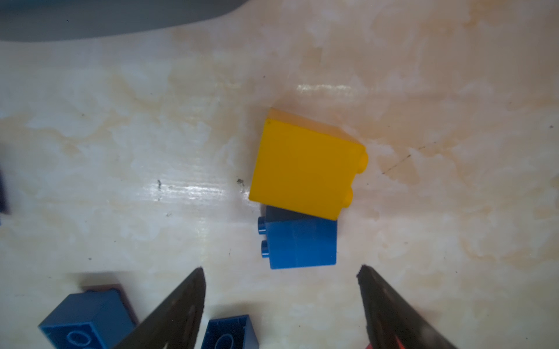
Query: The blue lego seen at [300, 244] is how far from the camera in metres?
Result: 0.107 metres
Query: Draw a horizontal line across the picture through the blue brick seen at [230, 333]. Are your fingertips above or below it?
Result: above
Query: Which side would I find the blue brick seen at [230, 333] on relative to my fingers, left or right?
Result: left
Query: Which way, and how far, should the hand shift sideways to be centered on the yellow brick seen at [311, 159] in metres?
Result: 0.012 metres right
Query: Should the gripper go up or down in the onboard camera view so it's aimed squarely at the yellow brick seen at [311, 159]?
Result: up
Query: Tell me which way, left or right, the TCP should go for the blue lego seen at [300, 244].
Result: right
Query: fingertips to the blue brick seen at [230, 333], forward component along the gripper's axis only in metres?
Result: 0.016 metres
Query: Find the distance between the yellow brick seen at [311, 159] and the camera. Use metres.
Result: 0.073 metres
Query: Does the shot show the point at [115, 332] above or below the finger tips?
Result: below
